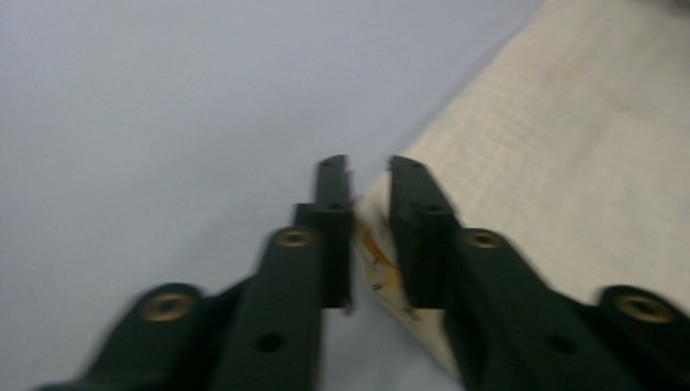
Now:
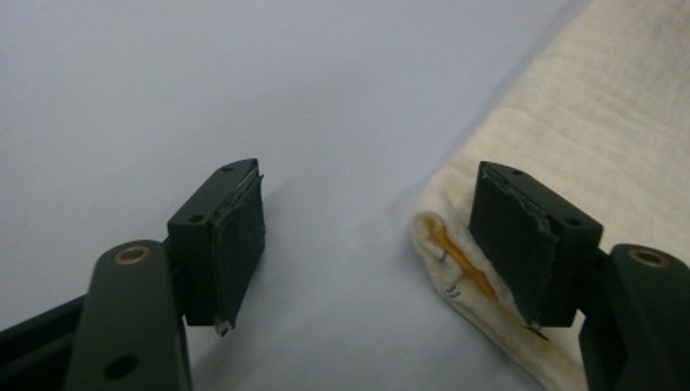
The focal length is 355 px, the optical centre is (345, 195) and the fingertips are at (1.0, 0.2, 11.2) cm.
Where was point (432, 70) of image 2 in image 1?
[368, 110]
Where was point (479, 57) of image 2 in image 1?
[407, 100]
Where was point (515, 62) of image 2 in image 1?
[436, 104]
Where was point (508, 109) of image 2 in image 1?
[434, 132]
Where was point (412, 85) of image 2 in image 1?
[351, 122]
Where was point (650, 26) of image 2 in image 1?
[542, 73]
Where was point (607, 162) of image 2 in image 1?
[511, 178]
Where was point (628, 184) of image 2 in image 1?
[521, 204]
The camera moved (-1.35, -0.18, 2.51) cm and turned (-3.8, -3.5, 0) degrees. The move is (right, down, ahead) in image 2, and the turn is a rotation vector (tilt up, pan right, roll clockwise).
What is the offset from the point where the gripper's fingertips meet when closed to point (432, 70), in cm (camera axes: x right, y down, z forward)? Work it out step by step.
In image 1: (368, 110)
Lens distortion: small
Without the rotation = (368, 110) rotated by (3.8, 3.5, 0) degrees = (391, 84)
Disparity in x = 391 - 432 = -41 px
Pixels from centre = 391 - 345 = 46 px
Depth = (focal length * move right - pixels from centre * move ahead) / disparity = (355 * (-1.35) - 46 * 2.51) / (-41) = (-479.25 - 115.46) / (-41) = -594.71 / (-41) = 14.5 cm
Right of the camera = (x - centre x) * depth / focal length = (432 - 345) * 14.5 / 355 = 3.6 cm
Down from the camera = (y - centre y) * depth / focal length = (70 - 195) * 14.5 / 355 = -5.1 cm
Offset = (right, down, depth) - fingertips = (3.6, -5.1, 14.5) - (1.0, 0.2, 11.2) = (2.6, -5.3, 3.3) cm
Between the fingers? no
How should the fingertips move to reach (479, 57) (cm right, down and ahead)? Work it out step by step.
In image 1: (407, 100)
Lens distortion: small
Without the rotation = (407, 100) rotated by (3.8, 3.5, 0) degrees = (431, 73)
Disparity in x = 431 - 479 = -48 px
Pixels from centre = 431 - 345 = 86 px
Depth = (focal length * move right - pixels from centre * move ahead) / disparity = (355 * (-1.35) - 86 * 2.51) / (-48) = (-479.25 - 215.86) / (-48) = -695.11 / (-48) = 14.5 cm
Right of the camera = (x - centre x) * depth / focal length = (479 - 345) * 14.5 / 355 = 5.5 cm
Down from the camera = (y - centre y) * depth / focal length = (57 - 195) * 14.5 / 355 = -5.6 cm
Offset = (right, down, depth) - fingertips = (5.5, -5.6, 14.5) - (1.0, 0.2, 11.2) = (4.5, -5.8, 3.3) cm
Between the fingers? no
